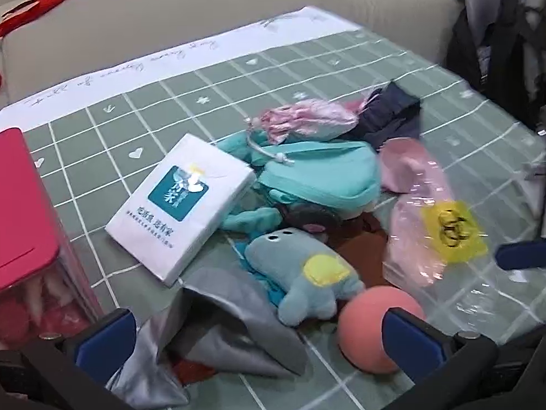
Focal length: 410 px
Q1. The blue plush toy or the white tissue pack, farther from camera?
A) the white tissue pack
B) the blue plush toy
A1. A)

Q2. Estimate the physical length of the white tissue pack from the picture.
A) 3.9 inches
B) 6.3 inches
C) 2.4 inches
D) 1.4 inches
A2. A)

